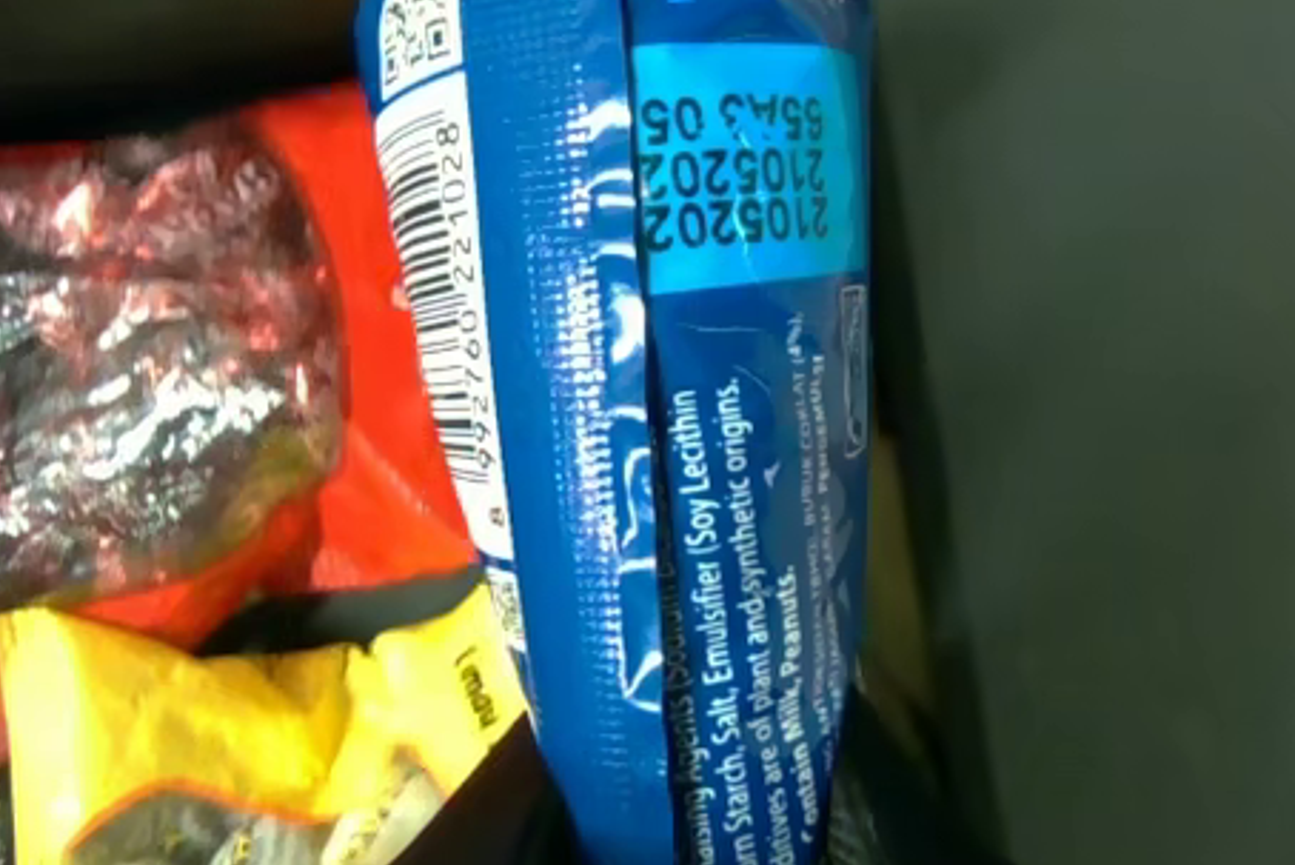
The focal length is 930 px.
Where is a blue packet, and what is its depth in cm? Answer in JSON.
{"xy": [617, 55], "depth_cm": 6.1}
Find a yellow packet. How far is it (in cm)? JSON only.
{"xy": [229, 780], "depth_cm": 14.4}
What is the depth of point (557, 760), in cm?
7.4
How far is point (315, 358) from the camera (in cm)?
15.0
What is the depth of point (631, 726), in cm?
7.1
